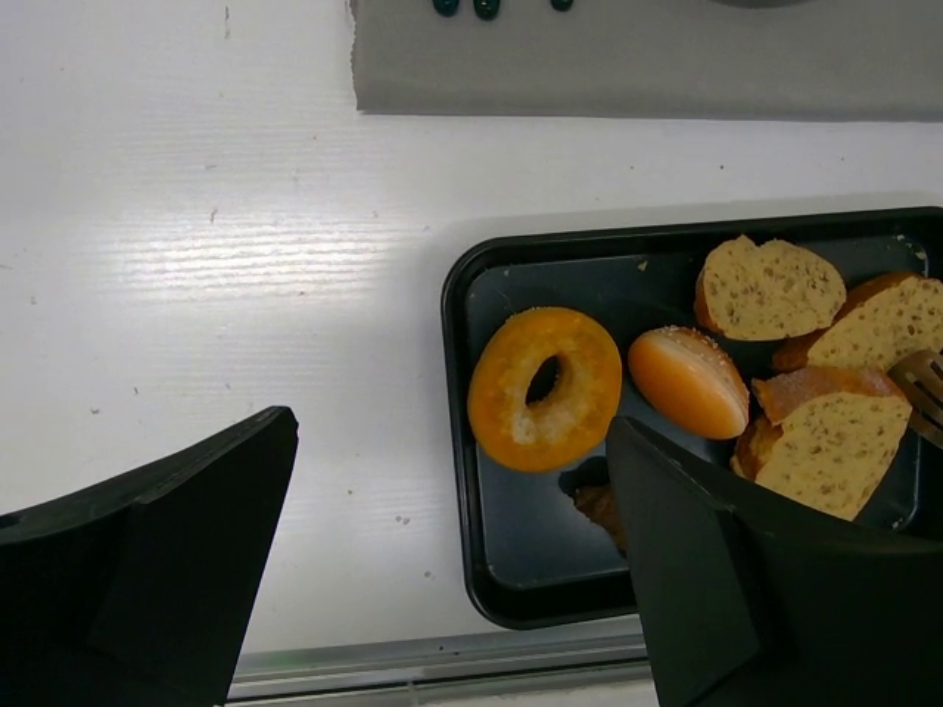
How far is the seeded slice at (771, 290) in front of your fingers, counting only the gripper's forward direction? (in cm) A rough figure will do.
Approx. 17 cm.
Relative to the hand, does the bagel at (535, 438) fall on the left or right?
right
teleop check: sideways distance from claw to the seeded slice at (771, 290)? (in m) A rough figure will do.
It comes to 0.18 m right.
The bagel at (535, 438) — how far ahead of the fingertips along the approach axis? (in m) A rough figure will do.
I'd say 0.09 m.
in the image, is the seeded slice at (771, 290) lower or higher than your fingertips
The seeded slice at (771, 290) is higher in the image.
